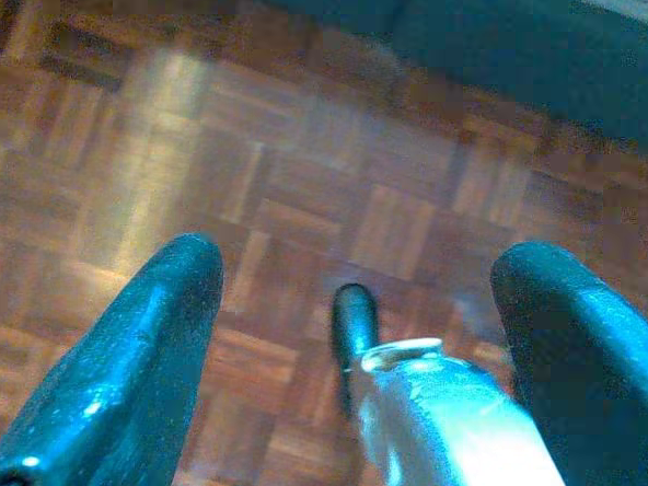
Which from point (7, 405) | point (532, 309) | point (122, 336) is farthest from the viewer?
point (7, 405)

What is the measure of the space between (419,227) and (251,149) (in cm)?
29.1

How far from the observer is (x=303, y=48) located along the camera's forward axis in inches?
27.06

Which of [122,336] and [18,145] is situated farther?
[18,145]

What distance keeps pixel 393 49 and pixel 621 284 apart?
20.80 inches

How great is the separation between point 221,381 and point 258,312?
120 millimetres

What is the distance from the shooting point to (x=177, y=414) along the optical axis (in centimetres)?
7.3

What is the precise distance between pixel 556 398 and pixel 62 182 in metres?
0.75

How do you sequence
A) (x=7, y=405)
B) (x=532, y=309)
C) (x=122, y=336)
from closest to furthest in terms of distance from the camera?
1. (x=122, y=336)
2. (x=532, y=309)
3. (x=7, y=405)

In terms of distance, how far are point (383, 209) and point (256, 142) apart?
224 millimetres

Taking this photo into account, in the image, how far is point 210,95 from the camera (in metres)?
0.68

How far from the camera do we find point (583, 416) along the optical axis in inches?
2.70

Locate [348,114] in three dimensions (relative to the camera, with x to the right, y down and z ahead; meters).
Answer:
(0.038, -0.202, 0.690)

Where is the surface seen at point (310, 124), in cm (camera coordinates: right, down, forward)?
(-2.2, -18.6, 68.9)

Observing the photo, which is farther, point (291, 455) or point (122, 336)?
point (291, 455)

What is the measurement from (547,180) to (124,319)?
0.76 meters

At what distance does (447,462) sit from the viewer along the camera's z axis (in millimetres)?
208

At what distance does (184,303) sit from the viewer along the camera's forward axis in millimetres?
75

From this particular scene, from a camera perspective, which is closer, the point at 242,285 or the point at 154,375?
the point at 154,375

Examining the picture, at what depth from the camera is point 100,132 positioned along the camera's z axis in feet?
2.22

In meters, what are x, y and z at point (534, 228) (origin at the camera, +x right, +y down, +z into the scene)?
(0.340, -0.023, 0.707)

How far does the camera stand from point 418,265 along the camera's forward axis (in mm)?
693

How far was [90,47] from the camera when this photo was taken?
2.236 feet
